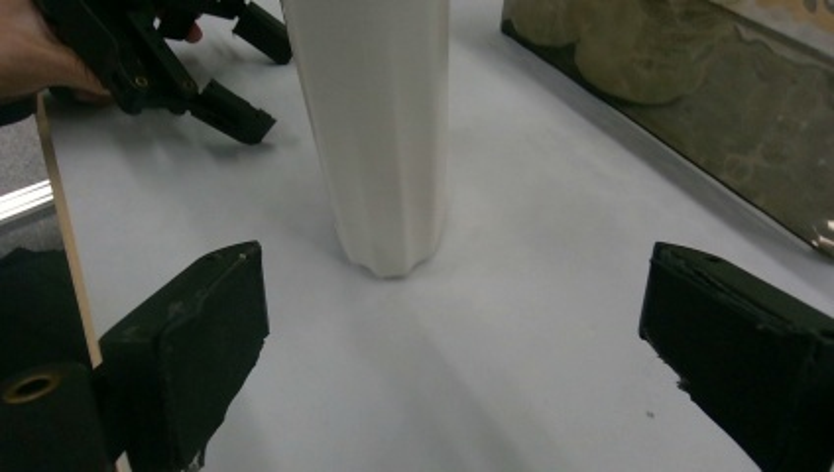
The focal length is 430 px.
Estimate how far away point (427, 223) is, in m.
0.19
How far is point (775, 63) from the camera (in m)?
0.18
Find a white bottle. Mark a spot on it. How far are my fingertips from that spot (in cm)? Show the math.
Where the fingertips would meet: at (450, 260), depth: about 11.2 cm
White bottle: at (368, 44), depth: about 12.6 cm
Forward = object depth - fingertip depth = 12.6 - 11.2 = 1.4 cm
Right of the fingertips: about -2.3 cm
Down from the fingertips: about -6.3 cm
Straight-line distance = sqrt(forward^2 + right^2 + down^2) = sqrt(1.4^2 + (-2.3)^2 + (-6.3)^2) = 6.9 cm
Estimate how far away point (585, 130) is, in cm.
25.8
